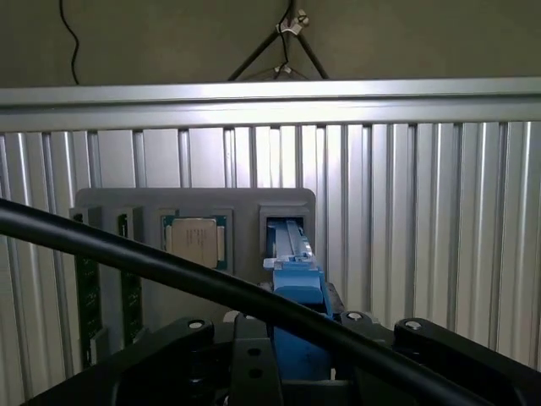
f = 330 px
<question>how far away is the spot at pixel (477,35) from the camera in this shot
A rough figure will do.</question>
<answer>Its depth is about 44 in.</answer>
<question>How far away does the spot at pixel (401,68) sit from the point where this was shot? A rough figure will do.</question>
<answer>It's 44 in away.</answer>
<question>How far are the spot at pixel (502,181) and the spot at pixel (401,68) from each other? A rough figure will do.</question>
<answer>Roughly 38 in in a straight line.</answer>
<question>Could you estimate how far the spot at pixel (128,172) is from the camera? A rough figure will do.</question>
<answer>Close to 11 in.</answer>
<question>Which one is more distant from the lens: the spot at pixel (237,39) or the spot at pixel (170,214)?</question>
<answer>The spot at pixel (237,39) is the more distant one.</answer>
